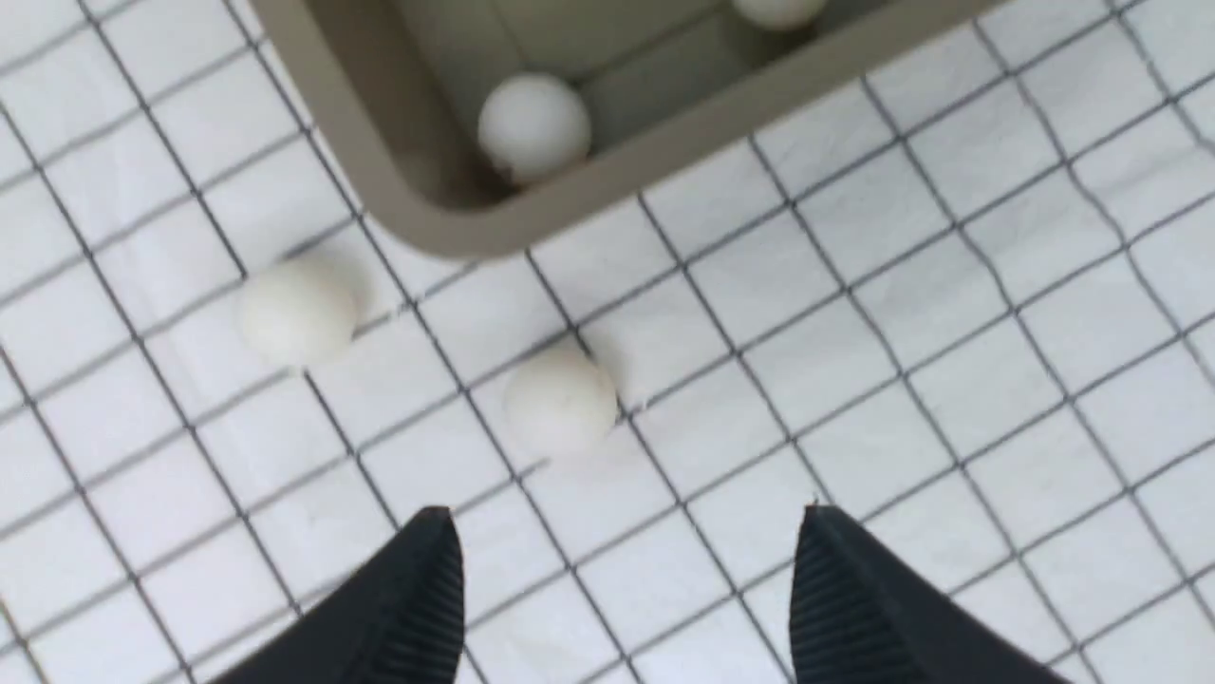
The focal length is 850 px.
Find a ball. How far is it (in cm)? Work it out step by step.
Pixel: (533, 124)
Edges: (484, 151), (581, 100)
Size in pixels = √((581 − 484)² + (151 − 100)²) = 110 px
Physical size ≈ 3.8 cm
Depth = focal length × physical size / size in pixels = 850 × 3.8 / 110 = 29.4 cm
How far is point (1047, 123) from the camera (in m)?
0.32
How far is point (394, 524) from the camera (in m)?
0.32
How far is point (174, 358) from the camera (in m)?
0.33
